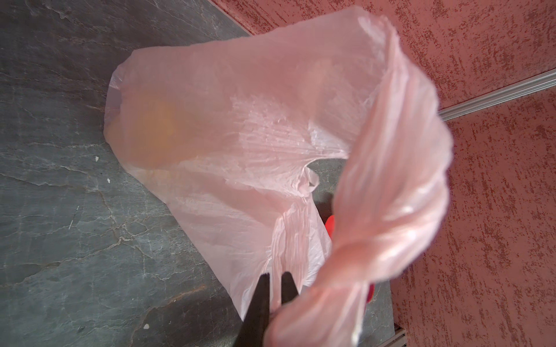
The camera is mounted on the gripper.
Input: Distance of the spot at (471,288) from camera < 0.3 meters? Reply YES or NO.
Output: NO
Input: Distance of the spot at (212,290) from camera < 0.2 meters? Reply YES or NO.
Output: NO
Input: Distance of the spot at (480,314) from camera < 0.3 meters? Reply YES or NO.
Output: NO
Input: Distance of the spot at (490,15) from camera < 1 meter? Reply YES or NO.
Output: YES
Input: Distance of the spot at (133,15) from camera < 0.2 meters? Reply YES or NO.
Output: NO
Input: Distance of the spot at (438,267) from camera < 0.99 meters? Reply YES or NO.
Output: YES
